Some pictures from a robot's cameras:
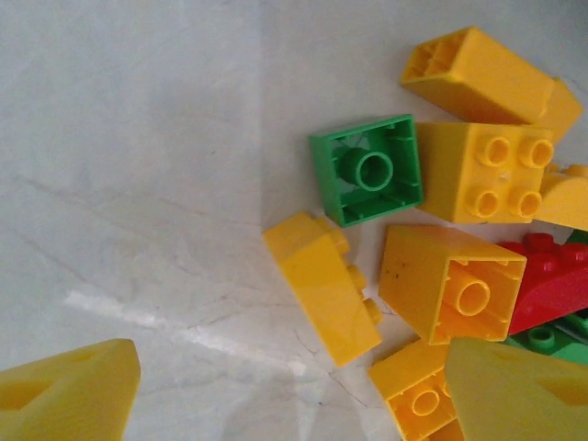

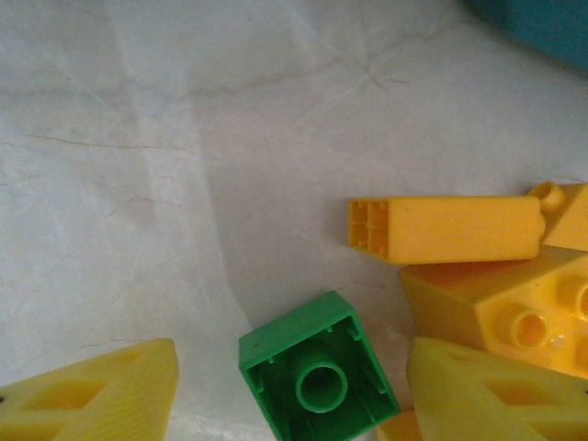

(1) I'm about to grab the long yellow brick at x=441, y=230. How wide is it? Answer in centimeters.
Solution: 1.5 centimetres
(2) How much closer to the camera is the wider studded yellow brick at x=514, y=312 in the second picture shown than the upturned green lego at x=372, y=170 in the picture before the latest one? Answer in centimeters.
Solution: 5.3 centimetres
